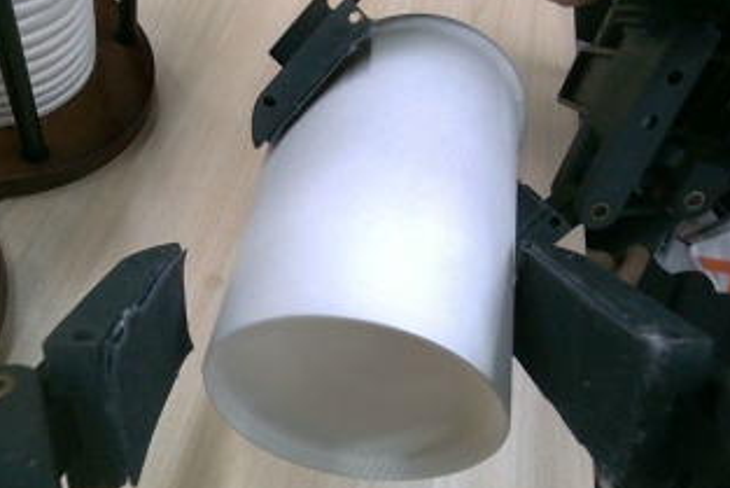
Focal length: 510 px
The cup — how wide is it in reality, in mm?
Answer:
50 mm
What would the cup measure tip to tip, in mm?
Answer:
105 mm
